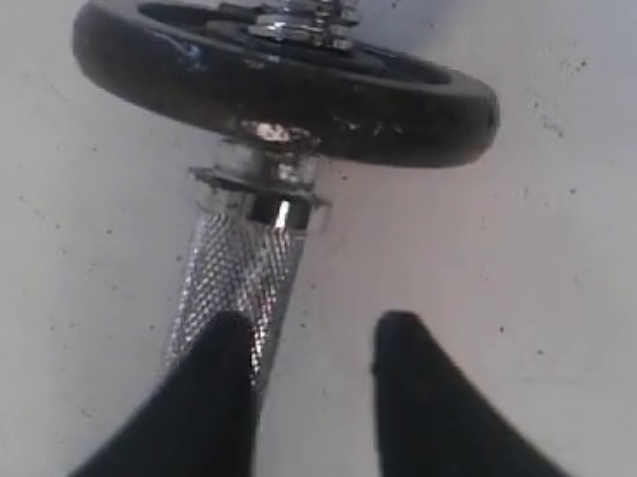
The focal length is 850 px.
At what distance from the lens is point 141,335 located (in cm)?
23.8

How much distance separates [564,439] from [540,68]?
0.09m

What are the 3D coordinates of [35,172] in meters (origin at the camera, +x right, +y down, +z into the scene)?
(-0.080, -0.019, 0.240)

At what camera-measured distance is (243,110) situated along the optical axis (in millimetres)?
140

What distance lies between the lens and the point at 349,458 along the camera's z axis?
235mm

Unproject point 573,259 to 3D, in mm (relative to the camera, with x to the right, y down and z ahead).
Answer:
(63, 5, 216)

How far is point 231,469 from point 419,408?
0.02 metres

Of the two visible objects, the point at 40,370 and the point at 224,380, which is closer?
the point at 224,380

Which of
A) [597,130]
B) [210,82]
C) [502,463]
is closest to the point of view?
[502,463]

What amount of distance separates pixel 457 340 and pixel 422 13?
0.09 meters

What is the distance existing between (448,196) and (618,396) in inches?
2.47

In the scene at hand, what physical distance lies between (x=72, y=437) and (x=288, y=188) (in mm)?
118

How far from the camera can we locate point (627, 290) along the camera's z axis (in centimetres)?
21.4

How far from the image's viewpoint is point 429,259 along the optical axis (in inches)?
8.76

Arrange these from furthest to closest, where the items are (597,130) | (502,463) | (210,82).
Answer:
(597,130), (210,82), (502,463)

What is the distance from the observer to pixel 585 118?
0.21 m

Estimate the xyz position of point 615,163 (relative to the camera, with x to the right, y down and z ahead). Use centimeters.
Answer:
(7.3, -1.9, 21.2)

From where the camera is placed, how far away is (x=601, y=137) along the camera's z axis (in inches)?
8.36

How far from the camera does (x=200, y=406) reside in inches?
3.61

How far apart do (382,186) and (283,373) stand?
0.187 ft

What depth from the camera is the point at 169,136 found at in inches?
9.13

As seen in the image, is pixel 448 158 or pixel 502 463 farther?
pixel 448 158

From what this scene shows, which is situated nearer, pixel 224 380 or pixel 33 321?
pixel 224 380
